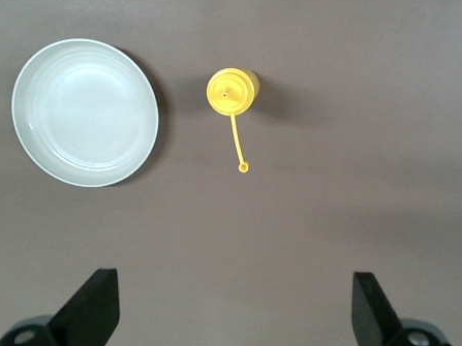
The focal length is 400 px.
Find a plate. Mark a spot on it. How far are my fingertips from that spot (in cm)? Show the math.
Where the fingertips would meet: pixel (238, 280), depth: about 16.4 cm
Plate: pixel (84, 101), depth: about 54.4 cm
Forward = object depth - fingertip depth = 54.4 - 16.4 = 38.0 cm
Right of the fingertips: about -23.6 cm
Down from the fingertips: about -10.5 cm
Total distance = sqrt(forward^2 + right^2 + down^2) = sqrt(38.0^2 + (-23.6)^2 + (-10.5)^2) = 45.9 cm
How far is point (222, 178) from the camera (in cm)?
55.8
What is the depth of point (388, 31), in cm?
51.4
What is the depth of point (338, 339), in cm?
59.3
